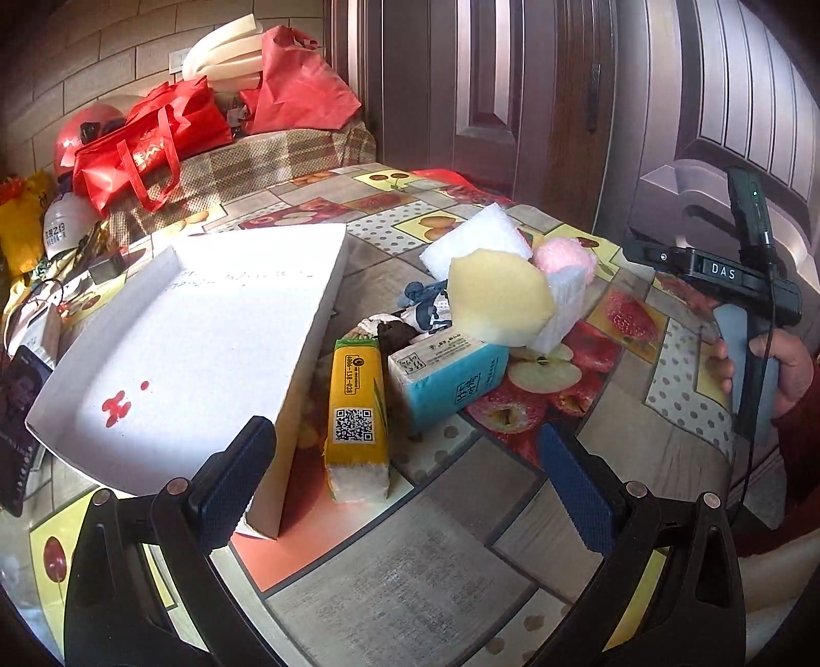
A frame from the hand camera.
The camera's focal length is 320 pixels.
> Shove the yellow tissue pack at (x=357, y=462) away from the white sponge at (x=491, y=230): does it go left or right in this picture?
left
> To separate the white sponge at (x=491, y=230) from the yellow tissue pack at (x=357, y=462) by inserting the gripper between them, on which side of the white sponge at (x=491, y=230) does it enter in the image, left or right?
left
